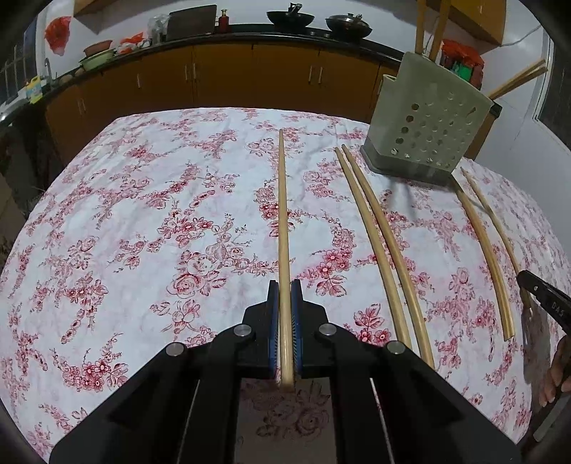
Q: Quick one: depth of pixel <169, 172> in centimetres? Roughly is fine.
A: 19
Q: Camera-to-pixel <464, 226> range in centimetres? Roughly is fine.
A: 19
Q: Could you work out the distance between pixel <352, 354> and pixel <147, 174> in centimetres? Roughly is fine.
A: 23
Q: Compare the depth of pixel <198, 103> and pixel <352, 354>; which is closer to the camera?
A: pixel <352, 354>
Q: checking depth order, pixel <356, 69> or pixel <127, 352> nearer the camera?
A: pixel <127, 352>
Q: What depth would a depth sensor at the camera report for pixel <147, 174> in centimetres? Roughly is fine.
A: 19
